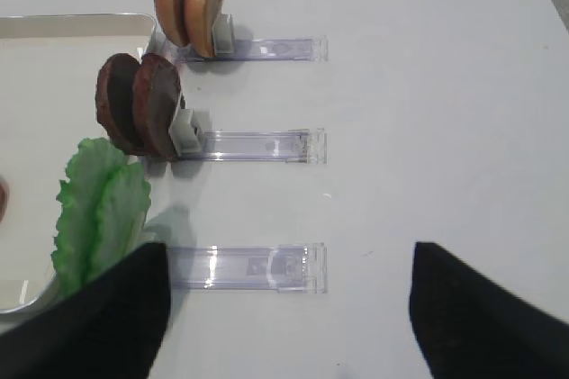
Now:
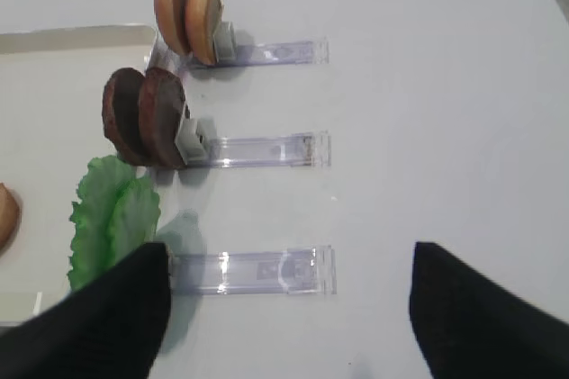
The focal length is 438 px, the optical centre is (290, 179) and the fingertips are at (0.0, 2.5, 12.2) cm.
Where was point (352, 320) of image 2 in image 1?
[343, 320]
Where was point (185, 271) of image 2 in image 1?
[174, 264]
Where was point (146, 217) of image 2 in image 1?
[136, 204]
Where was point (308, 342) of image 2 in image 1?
[296, 341]
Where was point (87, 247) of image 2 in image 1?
[74, 228]
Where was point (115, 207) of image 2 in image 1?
[104, 190]
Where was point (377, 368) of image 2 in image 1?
[365, 370]
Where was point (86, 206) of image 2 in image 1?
[75, 186]
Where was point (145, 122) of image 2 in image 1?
[139, 108]
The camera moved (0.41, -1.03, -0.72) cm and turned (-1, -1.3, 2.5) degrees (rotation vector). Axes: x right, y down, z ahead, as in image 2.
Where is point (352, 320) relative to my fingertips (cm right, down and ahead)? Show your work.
Match in image 1: (343, 320)
Lens distortion: small
Without the rotation = (343, 320) rotated by (1, 1.3, -2.5) degrees = (359, 309)
Disparity in y = 309 − 320 = -11 px
Pixels from centre = 309 − 179 = 130 px
Depth = (focal length × move down − pixels from centre × move ahead) / disparity = (438 × (-1.03) − 130 × (-0.72)) / (-11) = (-451.14 − (-93.6)) / (-11) = -357.54 / (-11) = 32.5 cm
Right of the camera = (x − centre x) × depth / focal length = (352 − 290) × 32.5 / 438 = 4.6 cm
Down from the camera = (y − centre y) × depth / focal length = (320 − 179) × 32.5 / 438 = 10.5 cm
From the fingertips = (right, down, depth) − fingertips = (4.6, 10.5, 32.5) − (0.0, 2.5, 12.2) = (4.6, 8.0, 20.3) cm
Would the fingertips close on that exact spot? no
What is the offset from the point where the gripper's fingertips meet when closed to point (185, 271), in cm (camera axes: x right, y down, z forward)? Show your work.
Match in image 1: (174, 264)
Lens distortion: small, but the shift is too small to rely on once the turn is undone
Estimated depth ≈ 36.3 cm
Right of the camera = (x − centre x) × depth / focal length = (185 − 290) × 36.3 / 438 = -8.7 cm
Down from the camera = (y − centre y) × depth / focal length = (271 − 179) × 36.3 / 438 = 7.6 cm
From the fingertips = (right, down, depth) − fingertips = (-8.7, 7.6, 36.3) − (0.0, 2.5, 12.2) = (-8.7, 5.1, 24.1) cm
Would the fingertips close on that exact spot? no
